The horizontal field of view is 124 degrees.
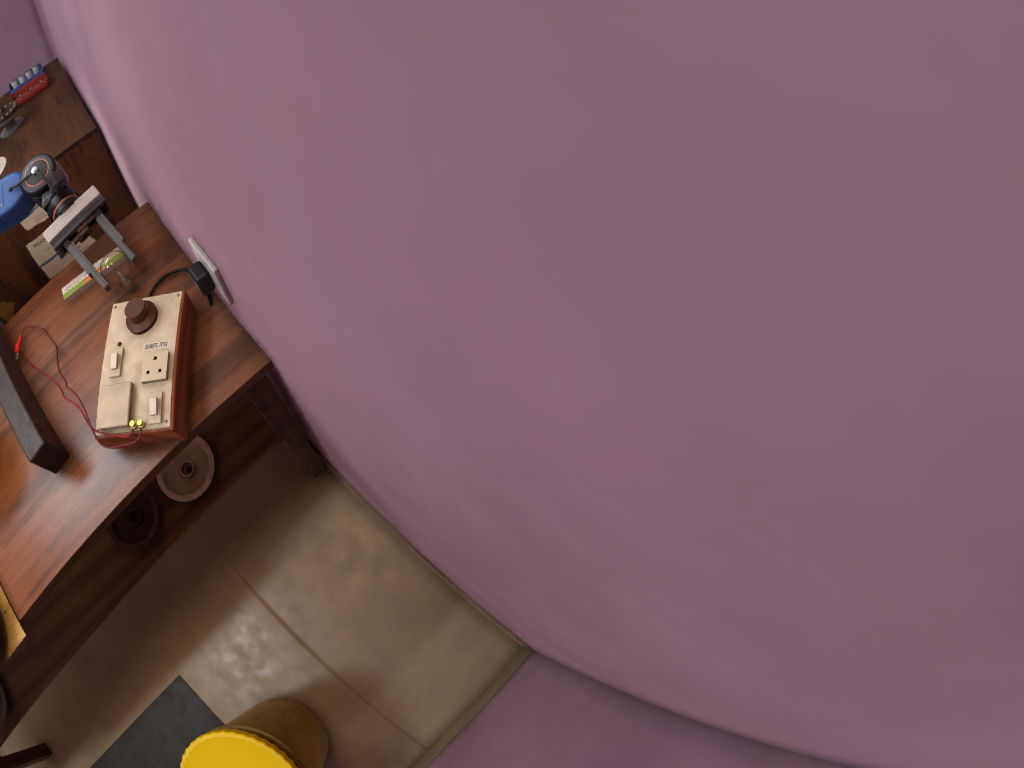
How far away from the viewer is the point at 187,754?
612mm

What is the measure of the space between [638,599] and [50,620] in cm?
145.6

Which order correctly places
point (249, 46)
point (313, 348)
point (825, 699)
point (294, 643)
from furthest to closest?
point (294, 643) > point (313, 348) > point (825, 699) > point (249, 46)

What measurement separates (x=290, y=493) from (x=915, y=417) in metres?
1.495

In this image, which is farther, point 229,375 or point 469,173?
point 229,375

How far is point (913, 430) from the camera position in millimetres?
73

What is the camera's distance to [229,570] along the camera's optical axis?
1.174 metres

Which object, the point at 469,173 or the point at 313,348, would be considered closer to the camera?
the point at 469,173

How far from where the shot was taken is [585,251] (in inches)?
4.28

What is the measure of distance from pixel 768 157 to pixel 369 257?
0.164m

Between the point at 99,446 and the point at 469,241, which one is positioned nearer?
the point at 469,241

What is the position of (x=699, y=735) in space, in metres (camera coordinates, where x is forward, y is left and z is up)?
(0.441, -0.233, -0.437)

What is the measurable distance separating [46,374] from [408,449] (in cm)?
75.3

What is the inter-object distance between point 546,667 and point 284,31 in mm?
1238

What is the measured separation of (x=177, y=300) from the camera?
61.9cm

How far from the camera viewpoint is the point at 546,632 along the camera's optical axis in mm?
685

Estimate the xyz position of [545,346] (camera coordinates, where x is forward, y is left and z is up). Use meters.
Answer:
(0.148, -0.011, 0.012)

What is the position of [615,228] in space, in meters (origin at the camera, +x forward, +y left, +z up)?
(0.098, -0.023, 0.034)

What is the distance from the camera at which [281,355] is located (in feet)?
1.866

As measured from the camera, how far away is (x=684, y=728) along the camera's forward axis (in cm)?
47.5

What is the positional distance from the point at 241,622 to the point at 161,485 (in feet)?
1.661

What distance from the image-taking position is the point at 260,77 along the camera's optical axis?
147 millimetres

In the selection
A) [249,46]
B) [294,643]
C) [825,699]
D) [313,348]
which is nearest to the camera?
[249,46]
